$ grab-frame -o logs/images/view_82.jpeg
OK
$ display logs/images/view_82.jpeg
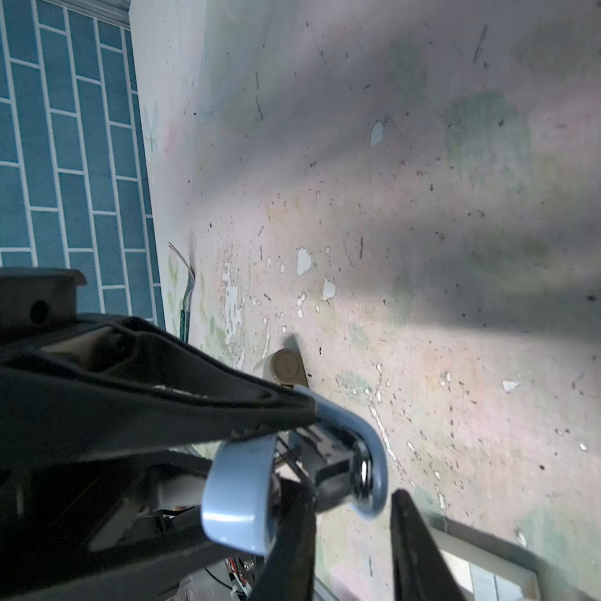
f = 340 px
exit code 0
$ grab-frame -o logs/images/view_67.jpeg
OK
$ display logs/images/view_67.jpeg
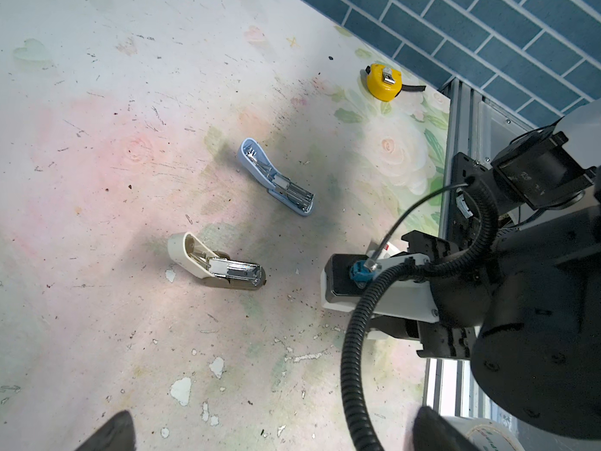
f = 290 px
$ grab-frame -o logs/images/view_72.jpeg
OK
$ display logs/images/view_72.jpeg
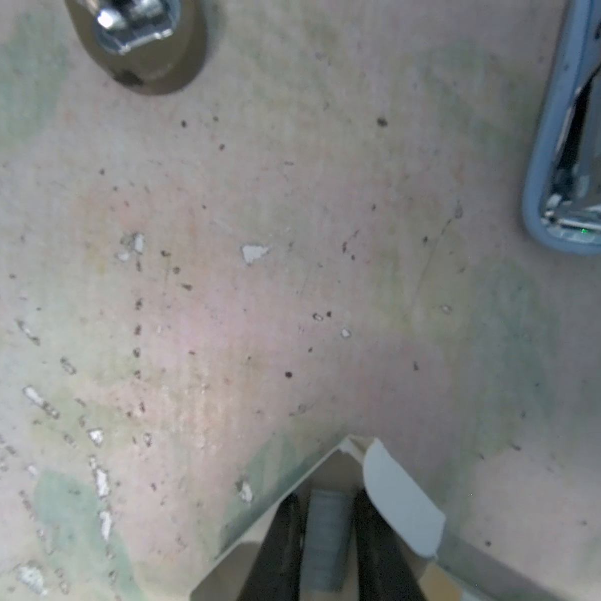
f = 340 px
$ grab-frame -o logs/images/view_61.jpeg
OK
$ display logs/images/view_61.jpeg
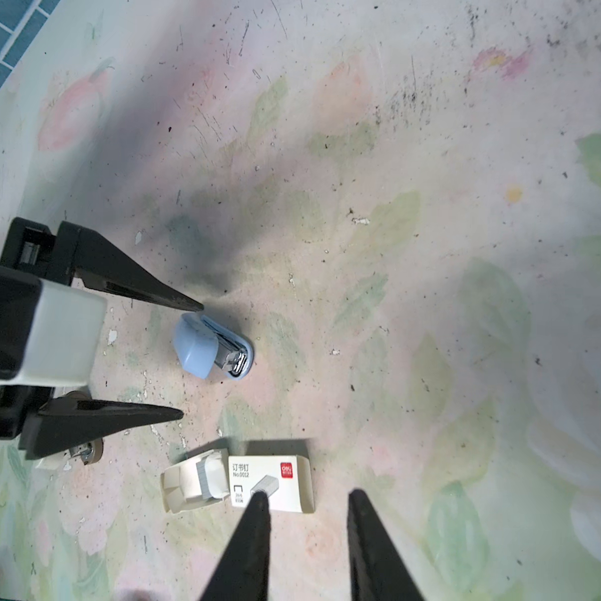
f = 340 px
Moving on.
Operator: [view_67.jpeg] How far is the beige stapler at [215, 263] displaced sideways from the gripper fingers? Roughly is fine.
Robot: left by 5 centimetres
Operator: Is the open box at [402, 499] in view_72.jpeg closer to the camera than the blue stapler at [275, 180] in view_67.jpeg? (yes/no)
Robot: yes
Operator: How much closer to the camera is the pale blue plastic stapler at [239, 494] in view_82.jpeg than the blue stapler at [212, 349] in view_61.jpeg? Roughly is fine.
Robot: 14 centimetres
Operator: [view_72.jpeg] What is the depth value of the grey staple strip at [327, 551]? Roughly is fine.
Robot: 8 centimetres
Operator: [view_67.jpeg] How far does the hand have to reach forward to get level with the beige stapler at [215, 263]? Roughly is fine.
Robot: 19 centimetres
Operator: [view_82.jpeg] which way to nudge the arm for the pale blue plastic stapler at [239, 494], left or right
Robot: left
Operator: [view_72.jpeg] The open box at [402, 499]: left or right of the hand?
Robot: right
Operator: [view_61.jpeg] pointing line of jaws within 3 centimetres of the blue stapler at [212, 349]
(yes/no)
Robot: no
